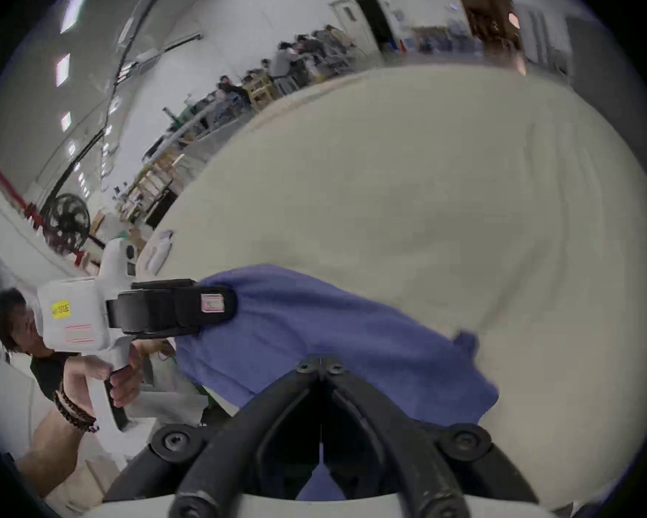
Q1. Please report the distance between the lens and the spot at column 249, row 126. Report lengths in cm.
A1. 96.4

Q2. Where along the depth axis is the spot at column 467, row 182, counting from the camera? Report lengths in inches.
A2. 10.2

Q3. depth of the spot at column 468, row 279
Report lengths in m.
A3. 0.196

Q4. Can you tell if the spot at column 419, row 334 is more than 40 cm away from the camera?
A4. No

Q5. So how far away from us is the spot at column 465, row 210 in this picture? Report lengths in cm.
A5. 23.8

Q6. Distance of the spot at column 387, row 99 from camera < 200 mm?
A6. No

